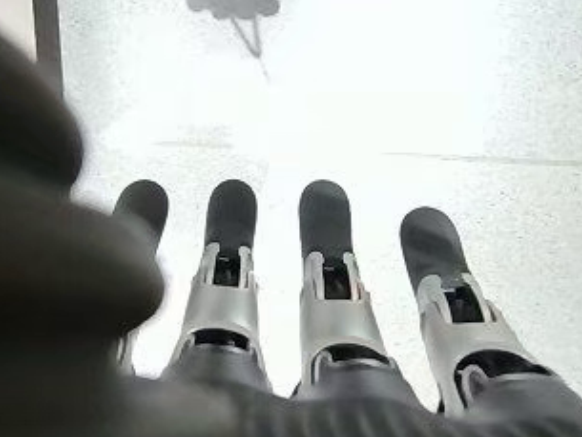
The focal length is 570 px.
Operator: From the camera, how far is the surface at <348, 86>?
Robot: 20.0 inches
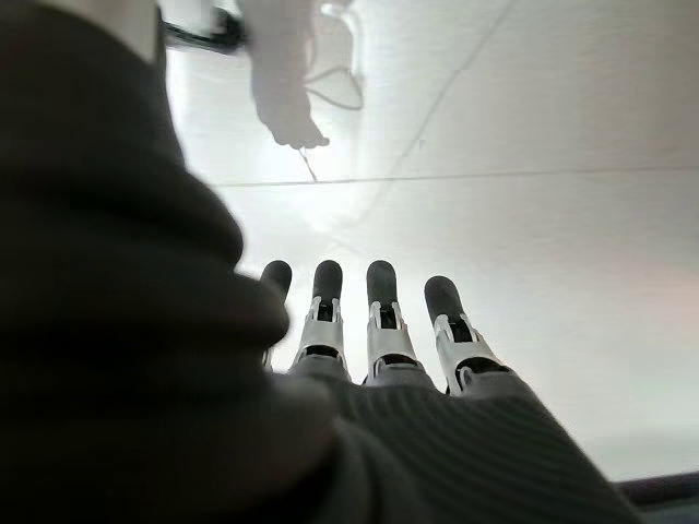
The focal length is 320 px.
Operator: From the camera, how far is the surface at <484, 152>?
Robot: 10.1 inches
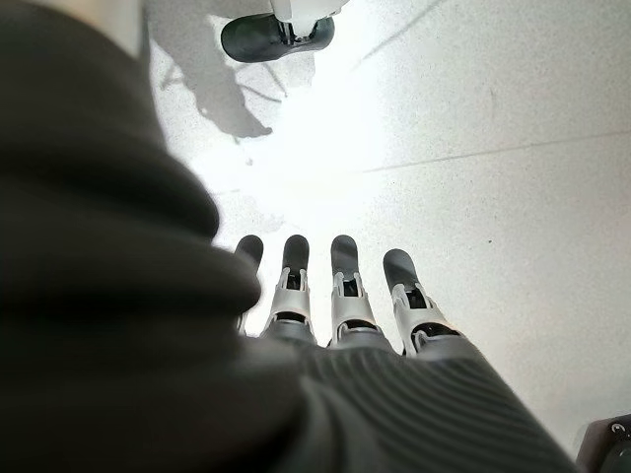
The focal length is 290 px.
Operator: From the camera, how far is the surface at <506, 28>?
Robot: 17.6 inches
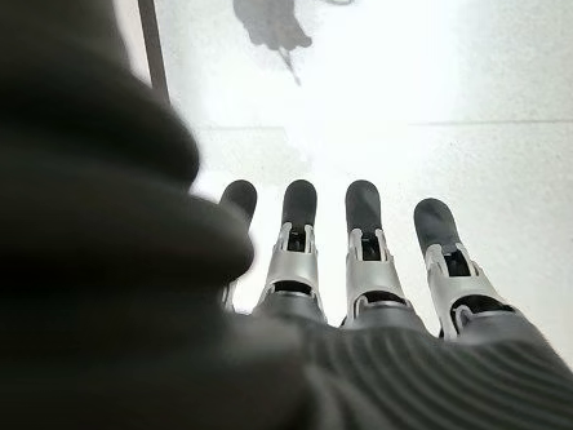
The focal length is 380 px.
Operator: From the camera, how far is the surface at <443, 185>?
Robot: 22.0 inches
